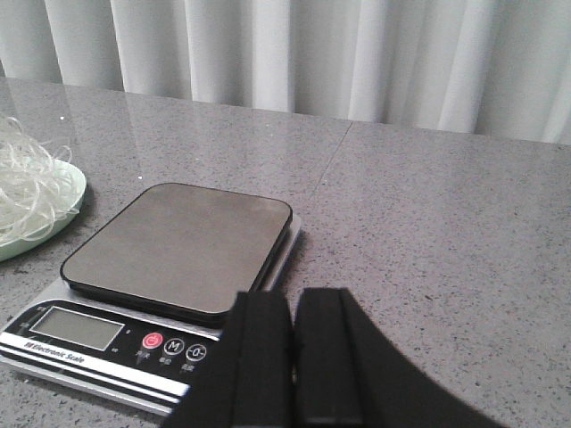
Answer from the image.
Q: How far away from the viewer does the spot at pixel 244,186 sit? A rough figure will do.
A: 0.48 m or so.
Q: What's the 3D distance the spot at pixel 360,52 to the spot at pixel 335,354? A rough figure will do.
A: Close to 0.60 m.
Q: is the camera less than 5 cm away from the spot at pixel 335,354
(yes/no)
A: No.
